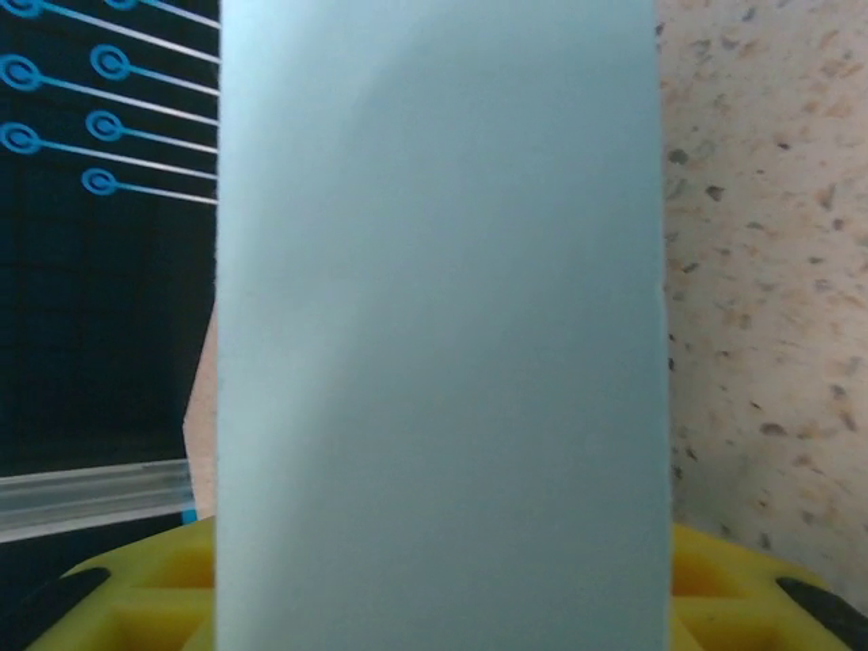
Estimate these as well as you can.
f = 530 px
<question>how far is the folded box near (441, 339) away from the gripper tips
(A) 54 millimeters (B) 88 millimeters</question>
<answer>A</answer>
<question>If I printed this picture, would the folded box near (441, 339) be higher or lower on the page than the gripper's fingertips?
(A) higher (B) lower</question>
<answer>A</answer>
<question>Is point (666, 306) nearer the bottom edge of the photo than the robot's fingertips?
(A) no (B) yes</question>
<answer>A</answer>
